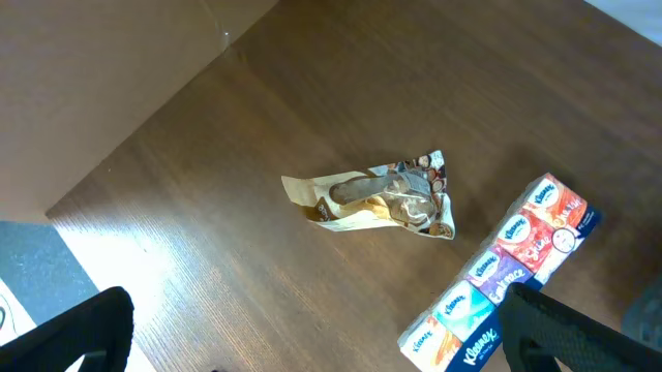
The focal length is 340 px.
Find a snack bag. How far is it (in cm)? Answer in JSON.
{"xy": [391, 194], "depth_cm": 41.1}
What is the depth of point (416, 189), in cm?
41.0
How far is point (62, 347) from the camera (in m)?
0.067
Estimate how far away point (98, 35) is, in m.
0.390
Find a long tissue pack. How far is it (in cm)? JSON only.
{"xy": [449, 341], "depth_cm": 35.6}
